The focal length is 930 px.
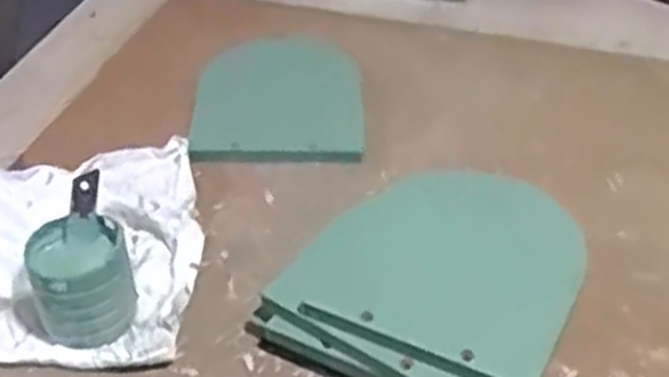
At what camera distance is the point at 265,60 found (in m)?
0.805

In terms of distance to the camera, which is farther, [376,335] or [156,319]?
[156,319]

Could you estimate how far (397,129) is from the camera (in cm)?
78.5

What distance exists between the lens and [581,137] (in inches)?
30.65

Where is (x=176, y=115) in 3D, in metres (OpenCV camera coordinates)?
(-0.151, -0.070, 0.882)

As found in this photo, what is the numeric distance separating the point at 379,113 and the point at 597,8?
0.309 meters

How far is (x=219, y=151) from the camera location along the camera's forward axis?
0.755 m

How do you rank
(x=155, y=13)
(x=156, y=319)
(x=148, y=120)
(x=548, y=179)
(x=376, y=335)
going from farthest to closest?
1. (x=155, y=13)
2. (x=148, y=120)
3. (x=548, y=179)
4. (x=156, y=319)
5. (x=376, y=335)

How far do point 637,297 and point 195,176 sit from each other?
13.65 inches

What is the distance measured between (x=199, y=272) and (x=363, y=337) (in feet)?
0.478

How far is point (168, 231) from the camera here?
0.652 m

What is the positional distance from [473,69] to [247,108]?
0.742 feet

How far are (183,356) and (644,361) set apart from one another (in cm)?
29.4

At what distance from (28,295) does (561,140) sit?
17.33 inches

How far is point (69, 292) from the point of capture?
22.44 inches

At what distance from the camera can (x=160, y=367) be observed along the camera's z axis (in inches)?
23.06

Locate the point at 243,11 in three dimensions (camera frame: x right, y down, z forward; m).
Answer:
(-0.097, -0.188, 0.986)

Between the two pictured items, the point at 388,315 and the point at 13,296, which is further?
the point at 13,296

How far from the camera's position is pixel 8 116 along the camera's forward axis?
88.1cm

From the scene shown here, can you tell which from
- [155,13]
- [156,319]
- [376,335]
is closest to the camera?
[376,335]

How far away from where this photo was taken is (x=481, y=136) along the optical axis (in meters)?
0.785

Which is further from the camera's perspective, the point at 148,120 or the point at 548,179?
the point at 148,120

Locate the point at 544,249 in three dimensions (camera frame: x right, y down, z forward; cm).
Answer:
(12.5, 3.7, 55.7)
